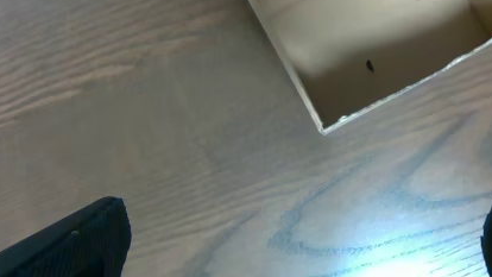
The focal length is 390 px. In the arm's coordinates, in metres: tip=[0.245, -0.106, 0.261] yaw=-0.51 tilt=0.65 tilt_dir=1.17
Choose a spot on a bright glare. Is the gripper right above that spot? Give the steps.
Bright glare: at (396, 266)
Where the gripper would land: (324, 174)
Gap right in the image ≈ 0.063 m
Gap up in the image ≈ -0.080 m
Image right, in the arm's axes = (cos(yaw), sin(yaw)) = (cos(-0.51), sin(-0.51)) = (0.873, -0.488)
Image up, in the arm's axes = (-sin(yaw), cos(yaw)) = (0.488, 0.873)
Move = gap right · image right + gap up · image up = 0.063 · (0.873, -0.488) + (-0.080) · (0.488, 0.873) = (0.016, -0.101) m
New position = tip + move = (0.245, -0.106) + (0.016, -0.101) = (0.261, -0.207) m
Distance to move = √(0.016² + (-0.101)²) = 0.102 m
Lined up (within 0.02 m)? 0.102 ≥ 0.02, so no
